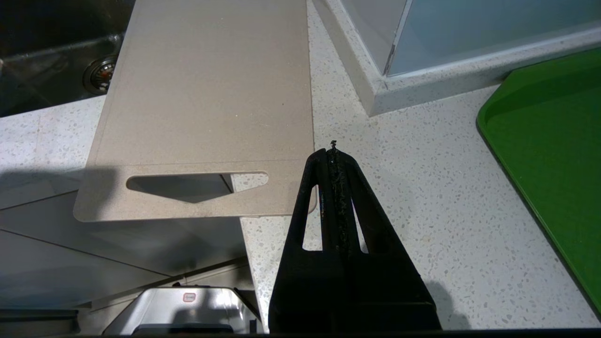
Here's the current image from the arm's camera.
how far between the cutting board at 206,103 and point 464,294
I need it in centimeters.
Roughly 35.3 cm.
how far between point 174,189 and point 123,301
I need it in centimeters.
Roughly 103.1 cm.
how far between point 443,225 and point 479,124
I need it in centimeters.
Roughly 13.6 cm.
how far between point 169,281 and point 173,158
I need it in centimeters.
Roughly 89.3 cm.
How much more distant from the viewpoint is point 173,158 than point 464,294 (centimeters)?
My estimate is 6.4 cm.
